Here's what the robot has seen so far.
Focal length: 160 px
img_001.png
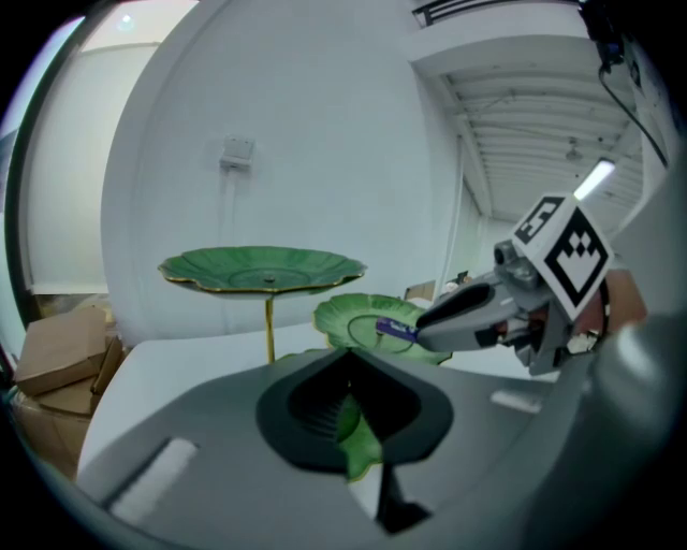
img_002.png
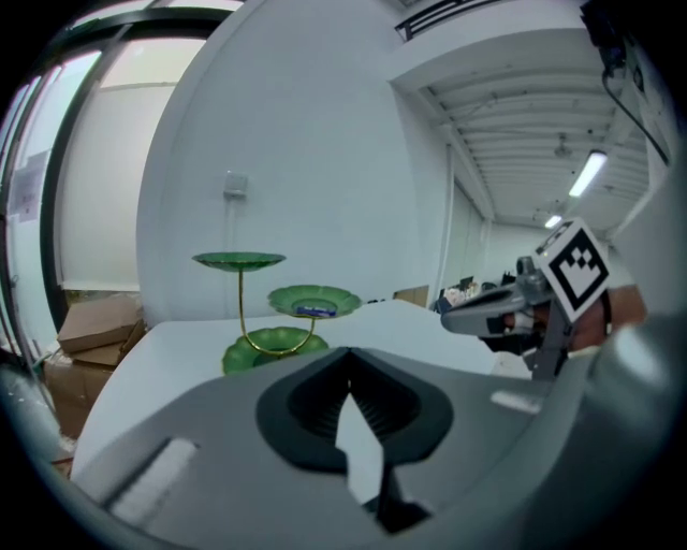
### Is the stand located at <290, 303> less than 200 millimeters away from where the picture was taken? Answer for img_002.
No.

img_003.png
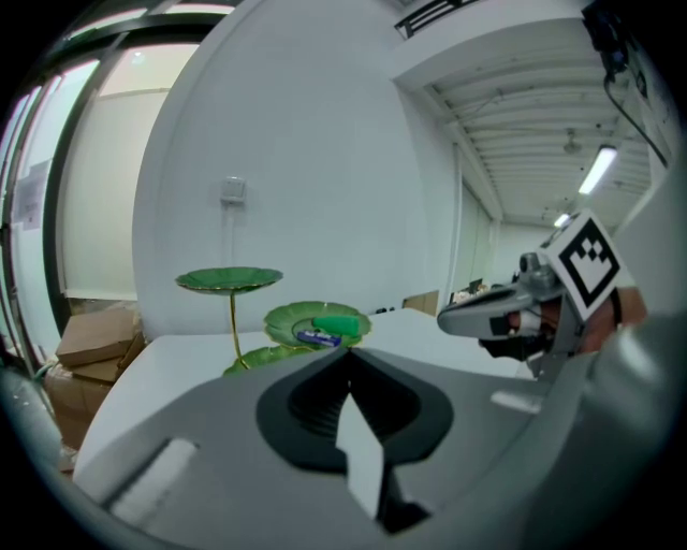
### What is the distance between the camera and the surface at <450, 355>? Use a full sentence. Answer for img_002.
The depth of the surface at <450, 355> is 432 millimeters.

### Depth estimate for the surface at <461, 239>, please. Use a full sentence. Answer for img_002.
The distance between the lens and the surface at <461, 239> is 2660 millimeters.

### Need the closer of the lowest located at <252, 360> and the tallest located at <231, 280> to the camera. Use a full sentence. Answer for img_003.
Of the tallest located at <231, 280> and the lowest located at <252, 360>, the one nearer the lens is the tallest.

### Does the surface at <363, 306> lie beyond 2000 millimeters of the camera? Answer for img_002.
No.

